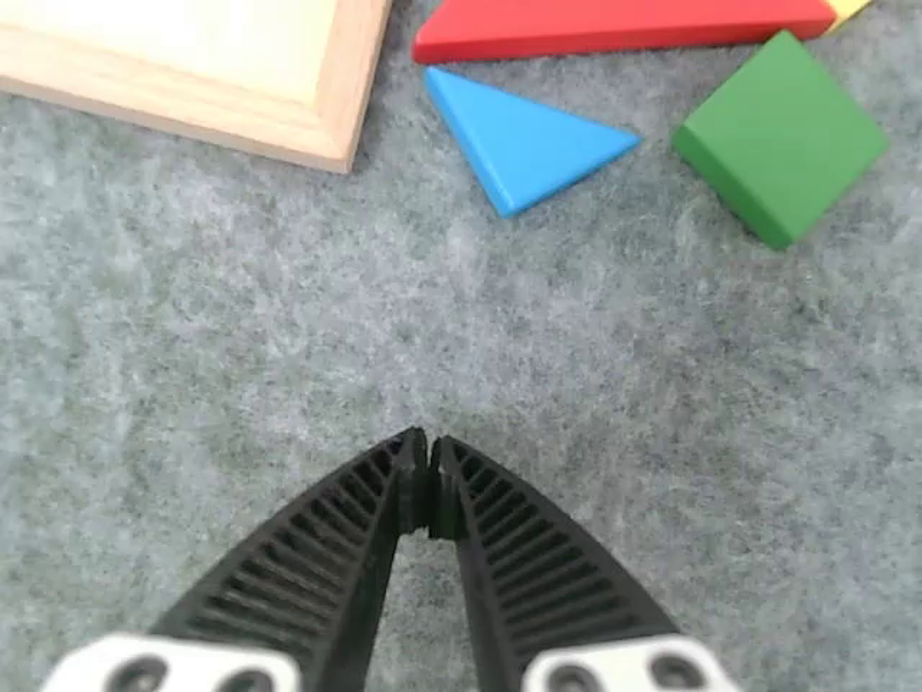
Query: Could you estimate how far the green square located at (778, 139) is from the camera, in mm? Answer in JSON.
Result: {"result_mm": 141}
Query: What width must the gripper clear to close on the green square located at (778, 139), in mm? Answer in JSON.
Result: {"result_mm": 34}
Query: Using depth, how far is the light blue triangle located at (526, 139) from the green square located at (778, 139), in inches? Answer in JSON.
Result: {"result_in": 2}
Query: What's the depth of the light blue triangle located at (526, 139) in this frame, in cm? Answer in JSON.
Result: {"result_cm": 14}
